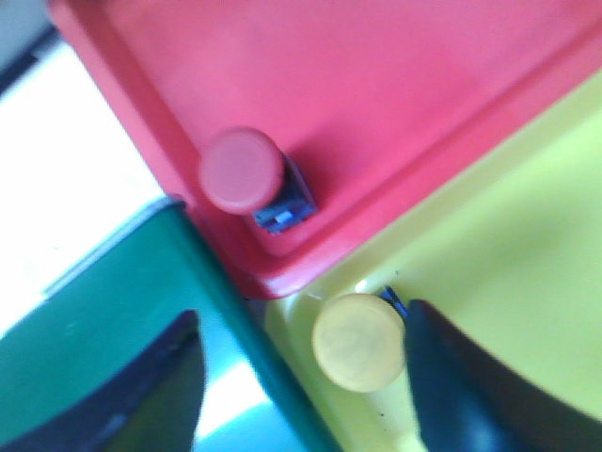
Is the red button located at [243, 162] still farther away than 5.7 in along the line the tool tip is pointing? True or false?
false
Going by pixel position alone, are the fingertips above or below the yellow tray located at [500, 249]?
below
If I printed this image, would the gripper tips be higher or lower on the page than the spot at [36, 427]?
higher
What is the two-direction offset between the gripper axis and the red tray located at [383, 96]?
1.7 in to the right / 1.6 in up
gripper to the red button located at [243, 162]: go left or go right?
left
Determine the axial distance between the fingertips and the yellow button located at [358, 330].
2.3 in
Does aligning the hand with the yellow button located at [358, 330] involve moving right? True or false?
true
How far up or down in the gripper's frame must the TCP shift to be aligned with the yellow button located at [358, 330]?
1.4 in down
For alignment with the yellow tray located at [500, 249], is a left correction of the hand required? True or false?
false
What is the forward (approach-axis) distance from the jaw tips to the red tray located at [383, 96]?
6.9 in
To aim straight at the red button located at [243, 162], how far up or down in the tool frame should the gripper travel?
0.9 in up
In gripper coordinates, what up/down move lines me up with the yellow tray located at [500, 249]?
1.3 in down
